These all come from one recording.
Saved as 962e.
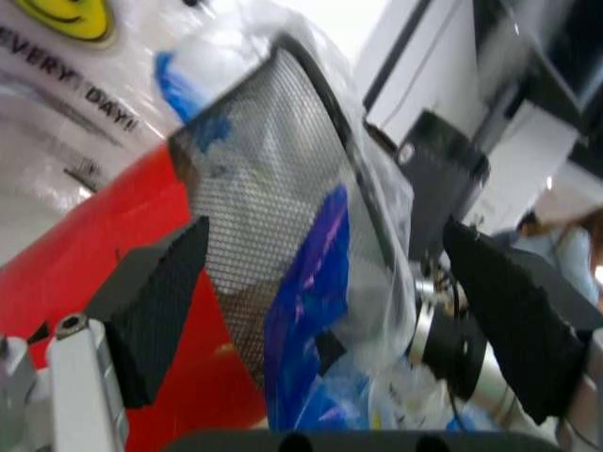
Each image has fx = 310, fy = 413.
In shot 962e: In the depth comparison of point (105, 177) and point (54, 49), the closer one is point (54, 49).
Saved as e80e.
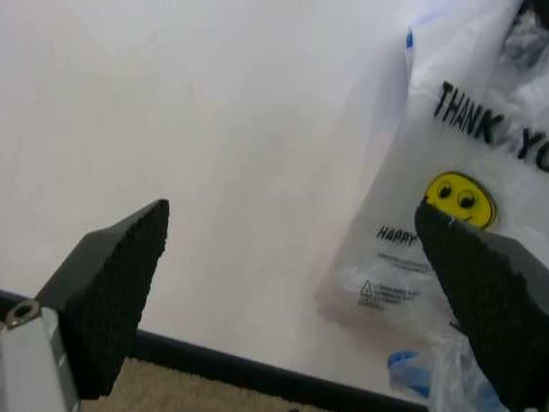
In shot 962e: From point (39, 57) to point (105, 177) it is 10.7 centimeters.
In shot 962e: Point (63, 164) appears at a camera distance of 35.0 centimeters.
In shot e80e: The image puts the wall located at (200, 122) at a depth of 43.0 centimeters.
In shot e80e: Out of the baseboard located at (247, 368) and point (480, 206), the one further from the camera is the baseboard located at (247, 368).
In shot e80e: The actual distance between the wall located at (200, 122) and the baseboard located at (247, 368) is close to 34.4 centimeters.
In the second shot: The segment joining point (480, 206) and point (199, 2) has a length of 42.5 centimeters.
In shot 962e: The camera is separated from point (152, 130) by 36.7 centimeters.
